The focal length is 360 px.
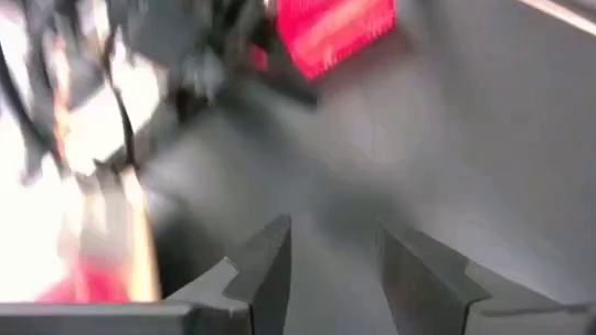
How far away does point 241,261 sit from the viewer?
7.3cm

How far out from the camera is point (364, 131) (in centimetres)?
32.8

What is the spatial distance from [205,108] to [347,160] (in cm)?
21.5

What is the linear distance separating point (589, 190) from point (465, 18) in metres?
0.178

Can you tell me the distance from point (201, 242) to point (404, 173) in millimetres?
218

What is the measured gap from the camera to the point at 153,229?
0.417 metres

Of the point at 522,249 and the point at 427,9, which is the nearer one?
the point at 522,249

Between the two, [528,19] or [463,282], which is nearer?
[463,282]

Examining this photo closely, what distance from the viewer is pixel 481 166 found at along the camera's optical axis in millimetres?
266

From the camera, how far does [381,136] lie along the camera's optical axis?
317 millimetres

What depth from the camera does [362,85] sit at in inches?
13.66

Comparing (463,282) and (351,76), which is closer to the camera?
(463,282)

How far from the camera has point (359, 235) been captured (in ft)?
0.967

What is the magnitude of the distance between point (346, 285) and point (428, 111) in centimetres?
16.1

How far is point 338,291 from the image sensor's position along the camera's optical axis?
0.939 feet

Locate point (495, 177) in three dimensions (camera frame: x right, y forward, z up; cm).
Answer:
(14.4, 25.9, -0.8)

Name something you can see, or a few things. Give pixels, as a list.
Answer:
- loose red basket (339,14)

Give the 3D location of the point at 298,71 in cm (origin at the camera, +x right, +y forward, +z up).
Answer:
(0.1, 39.3, 10.6)
